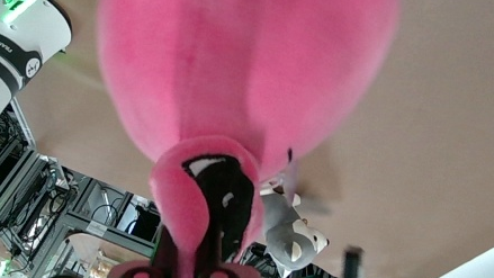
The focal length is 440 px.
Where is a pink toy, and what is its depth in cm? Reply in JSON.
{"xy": [249, 9], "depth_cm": 16.1}
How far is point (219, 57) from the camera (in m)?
0.159
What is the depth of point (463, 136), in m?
0.707
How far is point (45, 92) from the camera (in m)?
1.086
